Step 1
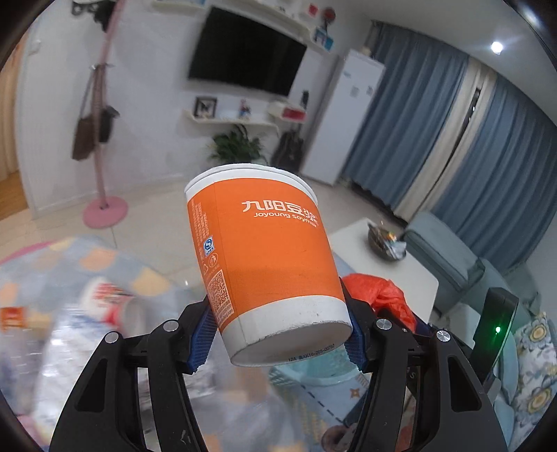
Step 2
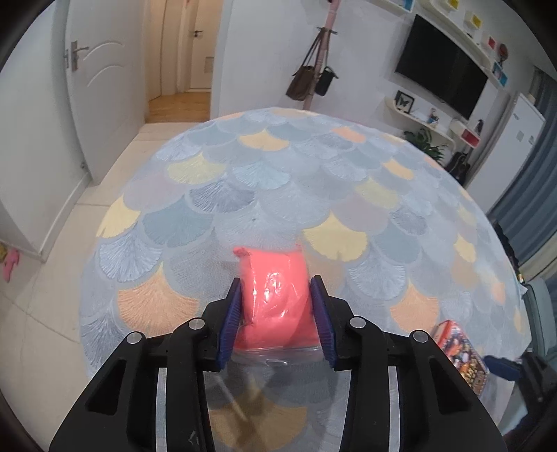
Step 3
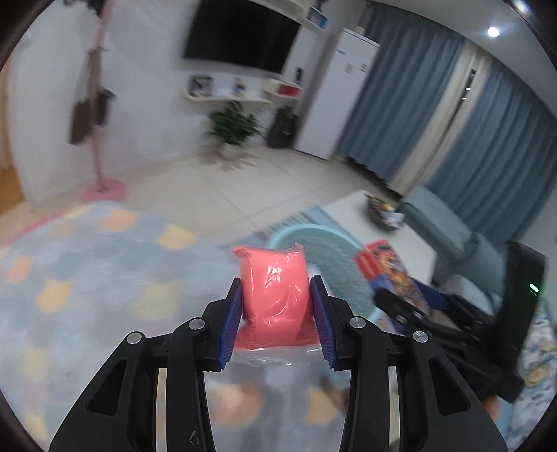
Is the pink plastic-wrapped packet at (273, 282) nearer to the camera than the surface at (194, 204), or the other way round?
The pink plastic-wrapped packet at (273, 282).
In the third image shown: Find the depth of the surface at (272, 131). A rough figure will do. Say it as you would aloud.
Two hundred twenty-six centimetres.
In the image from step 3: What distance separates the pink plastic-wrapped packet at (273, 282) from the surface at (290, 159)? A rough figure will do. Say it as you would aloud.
Two hundred thirty-five centimetres.
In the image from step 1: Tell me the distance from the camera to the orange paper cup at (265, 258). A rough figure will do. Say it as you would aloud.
Eight centimetres.
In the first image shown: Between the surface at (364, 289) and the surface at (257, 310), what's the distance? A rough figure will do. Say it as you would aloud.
Nineteen centimetres.
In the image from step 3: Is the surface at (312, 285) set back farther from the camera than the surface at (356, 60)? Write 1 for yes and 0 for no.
0
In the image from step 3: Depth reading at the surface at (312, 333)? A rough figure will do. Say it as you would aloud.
Ten centimetres.
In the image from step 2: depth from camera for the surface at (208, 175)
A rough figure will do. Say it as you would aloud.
Nineteen centimetres.
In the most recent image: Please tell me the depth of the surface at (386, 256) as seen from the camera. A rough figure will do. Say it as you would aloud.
Eighteen centimetres.
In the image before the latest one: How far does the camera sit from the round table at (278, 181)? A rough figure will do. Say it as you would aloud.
Twenty centimetres.
